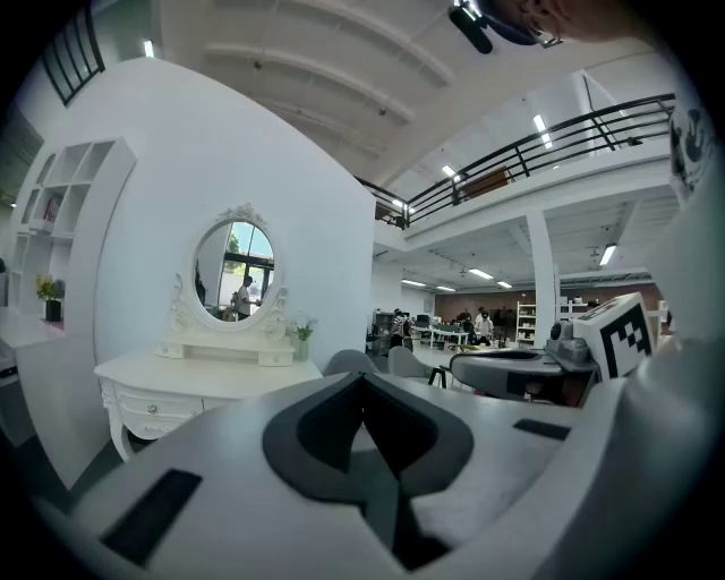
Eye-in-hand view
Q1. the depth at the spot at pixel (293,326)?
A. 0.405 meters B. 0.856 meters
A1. B.

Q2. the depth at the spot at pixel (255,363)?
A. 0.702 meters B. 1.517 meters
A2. A.

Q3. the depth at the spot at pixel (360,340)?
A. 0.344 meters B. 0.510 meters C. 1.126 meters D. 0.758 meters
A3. C.

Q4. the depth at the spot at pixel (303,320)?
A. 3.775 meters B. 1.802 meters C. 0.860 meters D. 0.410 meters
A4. C.

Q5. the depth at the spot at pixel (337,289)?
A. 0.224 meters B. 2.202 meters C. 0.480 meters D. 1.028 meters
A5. D.

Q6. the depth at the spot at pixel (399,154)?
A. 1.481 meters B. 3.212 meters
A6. B.

